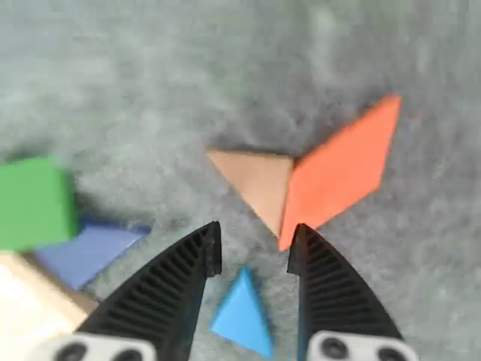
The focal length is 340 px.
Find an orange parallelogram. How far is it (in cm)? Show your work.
Location: (342, 169)
Opposite edges: (319, 146), (358, 200)
Size in pixels = sqrt((358 - 319)**2 + (200 - 146)**2) = 67 px
Actual size ~ 2.8 cm
Distance = focal length * actual size / size in pixels = 340 * 2.8 / 67 = 14.2 cm
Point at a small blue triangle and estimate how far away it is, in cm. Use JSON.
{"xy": [242, 311], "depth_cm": 15.6}
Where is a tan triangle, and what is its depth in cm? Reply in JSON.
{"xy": [255, 181], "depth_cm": 14.3}
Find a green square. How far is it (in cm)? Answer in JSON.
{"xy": [34, 204], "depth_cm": 14.5}
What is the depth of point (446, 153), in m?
0.14
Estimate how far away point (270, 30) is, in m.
0.13
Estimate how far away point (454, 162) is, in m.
0.14
